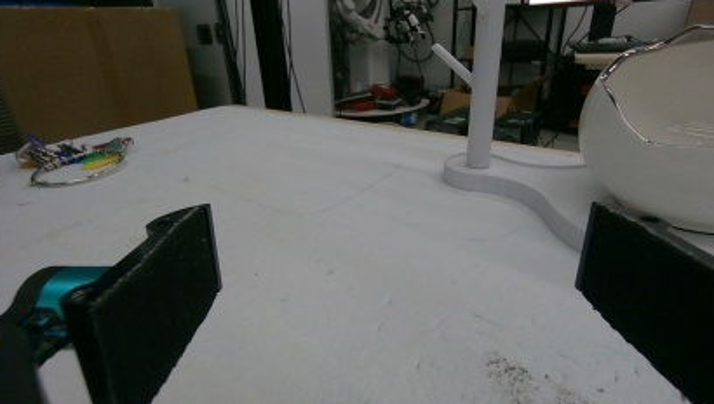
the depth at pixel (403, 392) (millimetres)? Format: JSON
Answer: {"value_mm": 148}
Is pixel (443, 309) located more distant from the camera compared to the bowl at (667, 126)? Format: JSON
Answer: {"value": false}
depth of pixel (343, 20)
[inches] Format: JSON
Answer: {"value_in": 106.9}
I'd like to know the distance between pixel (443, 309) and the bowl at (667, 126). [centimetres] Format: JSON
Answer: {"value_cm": 21.3}
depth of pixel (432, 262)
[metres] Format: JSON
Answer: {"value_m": 0.225}
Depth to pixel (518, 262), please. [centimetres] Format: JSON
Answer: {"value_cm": 22.0}
